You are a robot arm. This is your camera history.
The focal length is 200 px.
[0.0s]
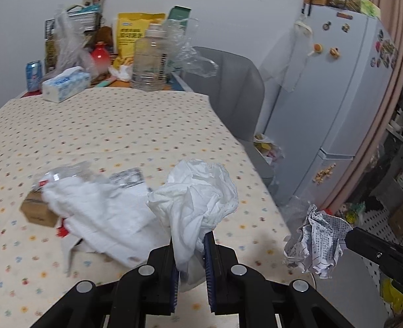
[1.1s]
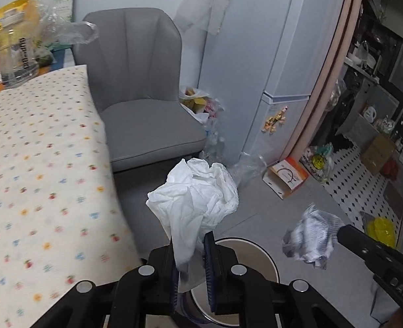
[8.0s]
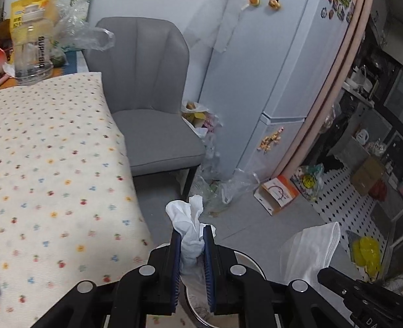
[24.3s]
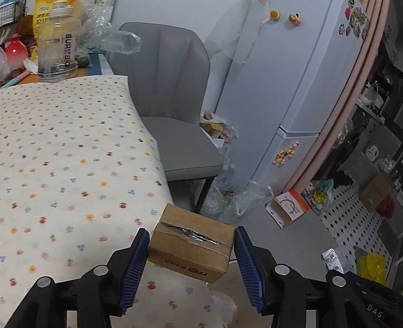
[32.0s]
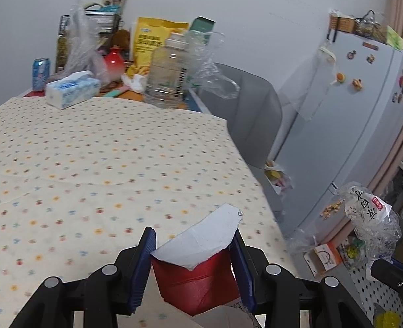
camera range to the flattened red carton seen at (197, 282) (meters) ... 0.098
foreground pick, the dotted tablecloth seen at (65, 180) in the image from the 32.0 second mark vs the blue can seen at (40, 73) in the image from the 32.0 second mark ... dotted tablecloth
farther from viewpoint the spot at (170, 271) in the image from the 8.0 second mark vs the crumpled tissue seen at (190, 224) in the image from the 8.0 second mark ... crumpled tissue seen at (190, 224) in the image from the 8.0 second mark
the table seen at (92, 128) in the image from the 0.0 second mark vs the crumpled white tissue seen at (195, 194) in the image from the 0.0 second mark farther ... table
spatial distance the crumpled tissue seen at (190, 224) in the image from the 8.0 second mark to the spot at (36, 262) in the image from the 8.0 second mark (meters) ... 0.156
